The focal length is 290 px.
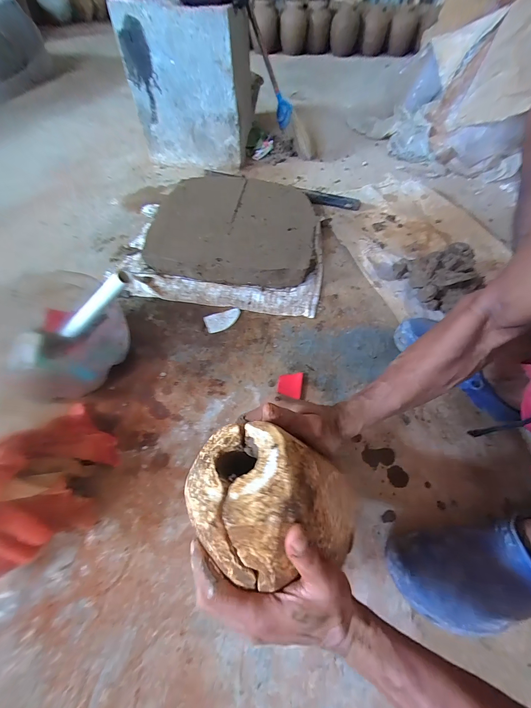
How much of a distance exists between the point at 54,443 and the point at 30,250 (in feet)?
2.024

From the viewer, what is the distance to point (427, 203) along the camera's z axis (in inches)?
36.91

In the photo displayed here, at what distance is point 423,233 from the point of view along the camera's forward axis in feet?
2.733

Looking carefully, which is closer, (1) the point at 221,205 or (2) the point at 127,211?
(1) the point at 221,205

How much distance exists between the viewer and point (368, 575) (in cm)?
39.6

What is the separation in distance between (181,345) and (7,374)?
1.039 ft

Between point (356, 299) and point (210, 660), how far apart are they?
0.673 m

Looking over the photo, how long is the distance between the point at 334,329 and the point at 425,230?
48.0cm

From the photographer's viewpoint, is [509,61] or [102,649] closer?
[102,649]

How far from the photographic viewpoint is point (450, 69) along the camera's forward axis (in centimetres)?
104.4

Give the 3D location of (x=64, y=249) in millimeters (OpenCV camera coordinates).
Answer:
(-547, -283, 786)

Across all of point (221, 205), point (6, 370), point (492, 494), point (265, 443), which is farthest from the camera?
point (221, 205)

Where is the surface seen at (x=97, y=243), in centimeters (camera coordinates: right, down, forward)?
(-48.0, -31.6, 82.5)

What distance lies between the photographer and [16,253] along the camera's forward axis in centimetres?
75.4

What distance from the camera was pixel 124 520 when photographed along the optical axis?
0.427 m

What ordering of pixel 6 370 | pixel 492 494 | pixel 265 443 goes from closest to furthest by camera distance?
pixel 265 443
pixel 492 494
pixel 6 370

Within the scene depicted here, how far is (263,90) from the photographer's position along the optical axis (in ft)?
4.108

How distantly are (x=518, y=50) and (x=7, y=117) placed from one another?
1927 millimetres

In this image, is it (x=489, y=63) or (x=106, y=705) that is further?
(x=489, y=63)

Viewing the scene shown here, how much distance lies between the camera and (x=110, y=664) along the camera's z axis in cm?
34.4

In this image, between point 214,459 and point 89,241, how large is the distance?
840 millimetres

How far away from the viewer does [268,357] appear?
0.599m

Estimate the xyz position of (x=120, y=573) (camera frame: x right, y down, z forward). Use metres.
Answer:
(-0.196, 0.297, 0.391)
